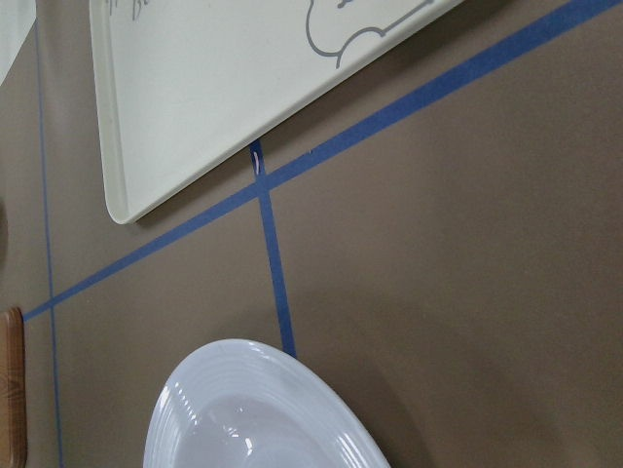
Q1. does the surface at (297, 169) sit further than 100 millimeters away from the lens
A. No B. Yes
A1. B

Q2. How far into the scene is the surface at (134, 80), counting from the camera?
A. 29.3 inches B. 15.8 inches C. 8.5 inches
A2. B

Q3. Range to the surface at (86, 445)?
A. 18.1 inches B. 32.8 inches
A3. A

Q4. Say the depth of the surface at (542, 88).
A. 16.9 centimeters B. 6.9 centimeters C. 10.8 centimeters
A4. A

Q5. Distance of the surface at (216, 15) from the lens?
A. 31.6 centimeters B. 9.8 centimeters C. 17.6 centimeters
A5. A

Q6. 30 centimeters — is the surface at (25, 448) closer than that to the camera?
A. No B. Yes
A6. A

